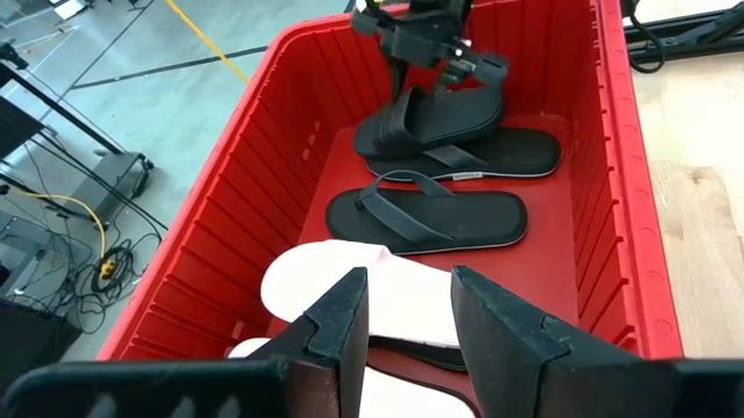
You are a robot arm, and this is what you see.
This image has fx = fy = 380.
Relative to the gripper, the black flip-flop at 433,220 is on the right.
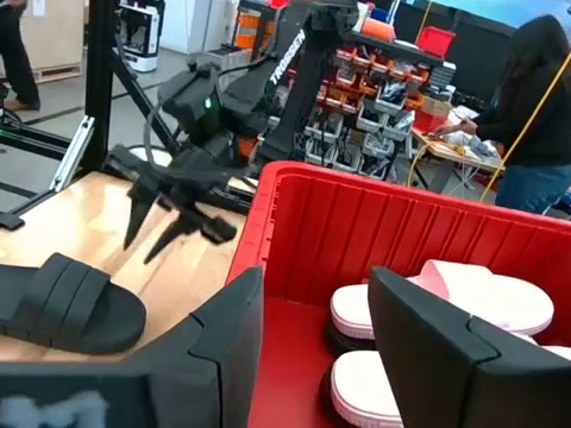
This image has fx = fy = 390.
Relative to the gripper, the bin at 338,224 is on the right.
